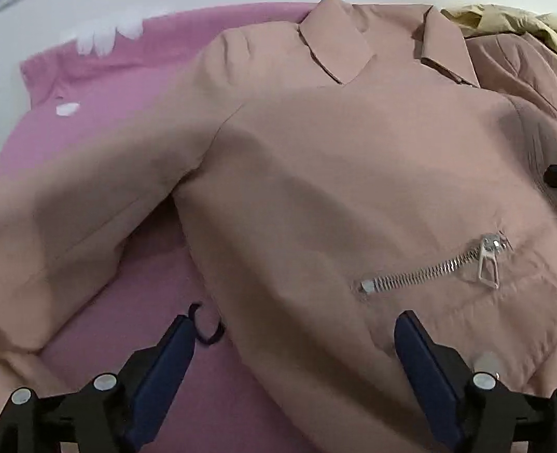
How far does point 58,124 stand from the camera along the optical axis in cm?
24.9

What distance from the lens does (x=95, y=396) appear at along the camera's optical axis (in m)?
0.06

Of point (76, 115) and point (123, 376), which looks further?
point (76, 115)

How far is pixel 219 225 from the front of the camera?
0.492 feet

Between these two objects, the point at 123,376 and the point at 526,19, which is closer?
the point at 123,376

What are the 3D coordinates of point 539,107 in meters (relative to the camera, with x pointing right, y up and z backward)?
(0.310, 0.146, -0.266)

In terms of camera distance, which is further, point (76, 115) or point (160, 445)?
point (76, 115)

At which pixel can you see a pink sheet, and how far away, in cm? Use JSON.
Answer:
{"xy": [95, 96], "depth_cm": 27.9}

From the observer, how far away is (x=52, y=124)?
24.9cm

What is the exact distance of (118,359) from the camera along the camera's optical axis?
0.440 feet

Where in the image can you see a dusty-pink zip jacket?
(344, 167)

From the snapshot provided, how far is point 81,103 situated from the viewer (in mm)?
271

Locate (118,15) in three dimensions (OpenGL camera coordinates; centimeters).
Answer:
(-19.6, 25.4, -28.6)

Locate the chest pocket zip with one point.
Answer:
(437,271)

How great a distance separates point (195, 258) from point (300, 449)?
0.11 metres

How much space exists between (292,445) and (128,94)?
1.057ft

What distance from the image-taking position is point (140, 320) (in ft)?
0.48

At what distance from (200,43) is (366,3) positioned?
0.22m

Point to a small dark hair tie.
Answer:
(203,323)

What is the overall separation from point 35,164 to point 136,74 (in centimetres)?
16.1

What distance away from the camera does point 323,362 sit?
4.31 inches
